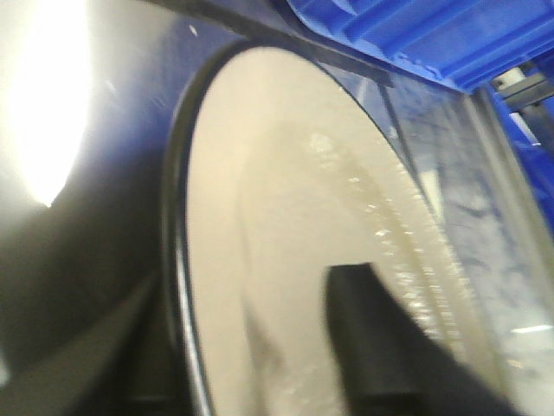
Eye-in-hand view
(1) What depth does the camera see the spot at pixel 400,258 at, in cm? Leave out the unit.
Solution: 22.8
(2) Depth of the spot at pixel 72,156 from the viewer, in cm? Leave out the unit.
Solution: 16.8
(3) What is the distance between the camera and the spot at pixel 95,159, in cm? Leave out the unit.
Solution: 17.5
(4) Along the viewing direction, how far away is the spot at pixel 164,169, in cm? Leave out the unit.
Solution: 10.3
(5) The spot at pixel 164,169 to the spot at pixel 312,95, how far, in cm? Leave out the unit.
Solution: 10.4
(6) Using depth, how far is the spot at pixel 72,156 from the spot at pixel 95,159, in cm? Leave out the unit.
Solution: 0.9
